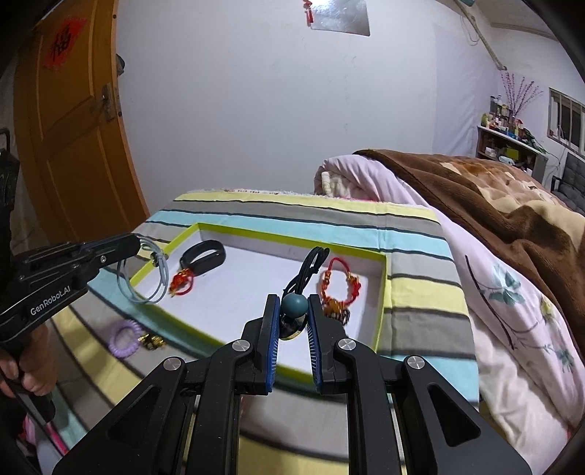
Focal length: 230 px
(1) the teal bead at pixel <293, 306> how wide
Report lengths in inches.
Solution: 0.5 inches
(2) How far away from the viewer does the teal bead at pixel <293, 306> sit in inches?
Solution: 4.1 inches
